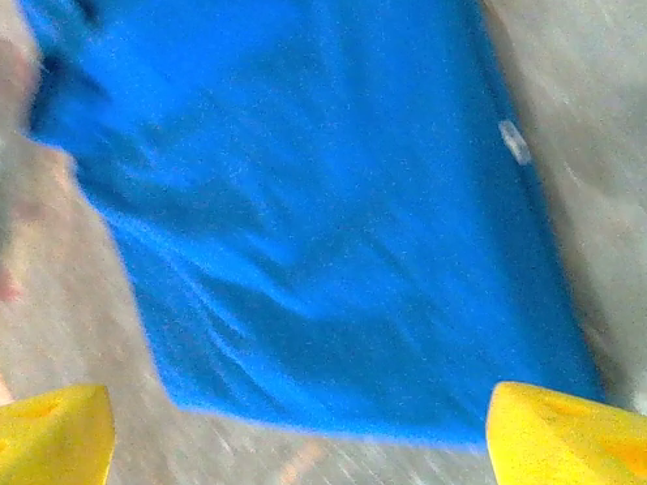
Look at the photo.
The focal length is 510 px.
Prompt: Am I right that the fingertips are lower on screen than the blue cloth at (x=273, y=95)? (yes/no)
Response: yes

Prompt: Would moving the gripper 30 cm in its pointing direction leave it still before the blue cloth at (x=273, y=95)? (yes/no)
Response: no

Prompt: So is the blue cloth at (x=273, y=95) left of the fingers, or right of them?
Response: left

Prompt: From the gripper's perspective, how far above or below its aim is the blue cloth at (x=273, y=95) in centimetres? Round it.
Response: up 3 cm

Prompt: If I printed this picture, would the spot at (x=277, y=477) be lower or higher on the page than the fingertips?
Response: lower

